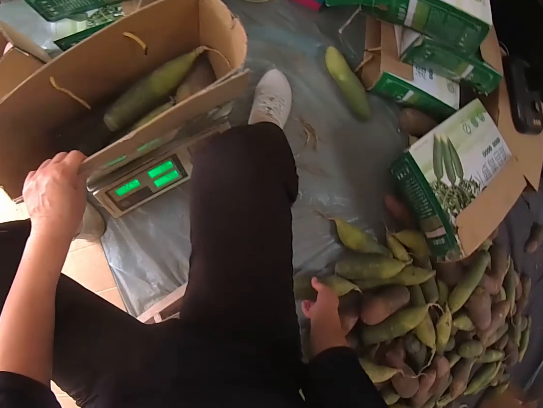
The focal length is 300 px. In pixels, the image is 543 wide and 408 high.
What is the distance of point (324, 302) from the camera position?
2.064ft

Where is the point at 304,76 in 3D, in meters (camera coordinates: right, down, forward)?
(0.102, -0.323, 0.728)

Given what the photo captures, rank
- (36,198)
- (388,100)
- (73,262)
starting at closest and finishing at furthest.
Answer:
(36,198) < (73,262) < (388,100)

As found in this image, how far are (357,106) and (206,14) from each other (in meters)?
0.460

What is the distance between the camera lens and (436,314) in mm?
748

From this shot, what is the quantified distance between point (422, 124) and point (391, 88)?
15.8cm

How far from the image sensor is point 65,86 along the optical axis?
34.5 cm

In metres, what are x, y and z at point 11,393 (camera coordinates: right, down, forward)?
(-0.245, 0.194, 0.169)

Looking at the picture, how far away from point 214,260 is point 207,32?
361 mm

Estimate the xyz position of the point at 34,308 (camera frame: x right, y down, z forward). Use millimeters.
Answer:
(-243, 112, 229)

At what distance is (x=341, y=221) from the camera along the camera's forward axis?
0.748 m

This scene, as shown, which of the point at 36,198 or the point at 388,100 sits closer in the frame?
the point at 36,198

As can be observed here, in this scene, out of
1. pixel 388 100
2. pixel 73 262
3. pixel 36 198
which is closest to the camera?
pixel 36 198

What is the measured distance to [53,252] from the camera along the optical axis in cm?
26.3

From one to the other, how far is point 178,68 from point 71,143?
0.795 feet

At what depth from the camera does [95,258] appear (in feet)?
2.140

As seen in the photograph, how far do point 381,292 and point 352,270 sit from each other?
0.123 metres

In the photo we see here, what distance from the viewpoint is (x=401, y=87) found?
67.1 cm

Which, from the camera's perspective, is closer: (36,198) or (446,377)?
(36,198)

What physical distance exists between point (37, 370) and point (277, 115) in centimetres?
62.3

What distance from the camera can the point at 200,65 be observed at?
513 mm

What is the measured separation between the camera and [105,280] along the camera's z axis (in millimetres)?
663
